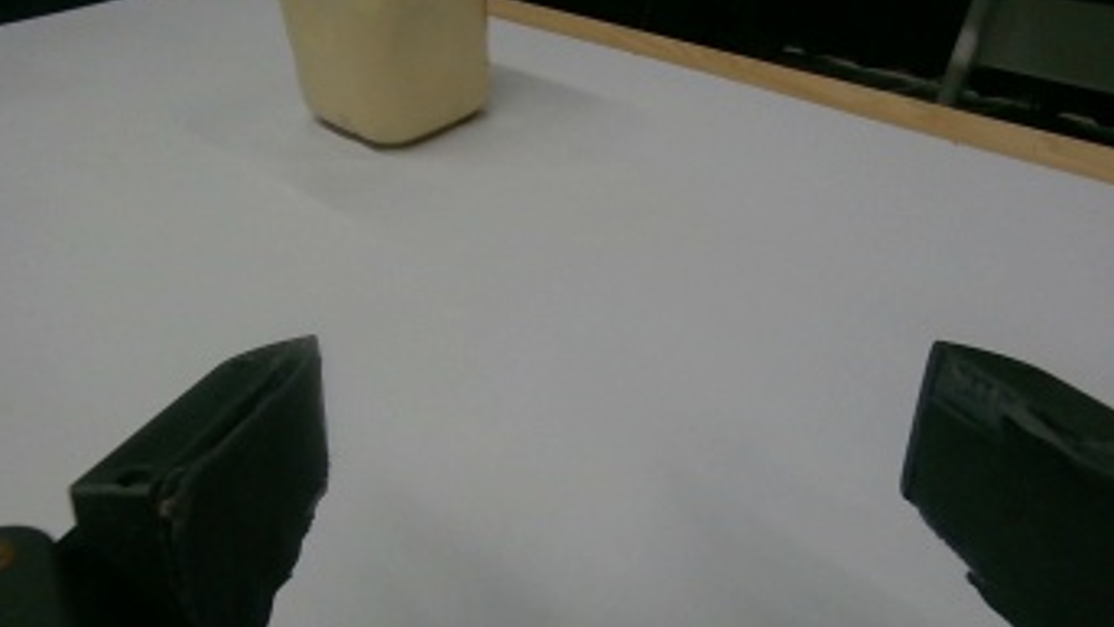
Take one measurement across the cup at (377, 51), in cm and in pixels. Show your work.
Physical size ≈ 9.7 cm
Edge pixels: (293, 51), (488, 51)
Size in pixels = 488 - 293 = 195 px
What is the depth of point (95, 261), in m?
0.289
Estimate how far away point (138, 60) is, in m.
0.463
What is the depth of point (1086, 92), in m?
1.417
